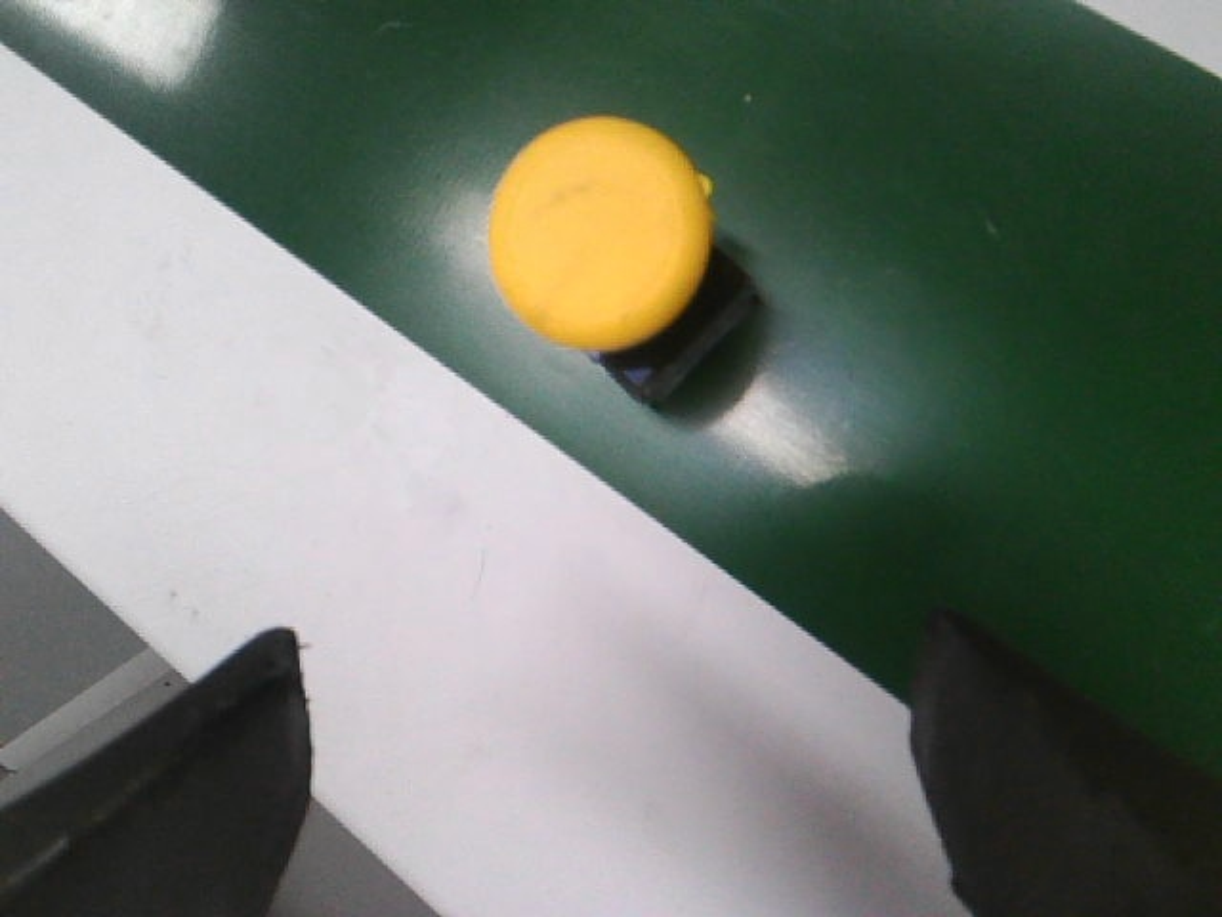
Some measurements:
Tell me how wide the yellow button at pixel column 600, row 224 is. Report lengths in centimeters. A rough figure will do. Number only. 4
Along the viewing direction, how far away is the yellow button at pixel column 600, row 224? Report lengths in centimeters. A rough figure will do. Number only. 15
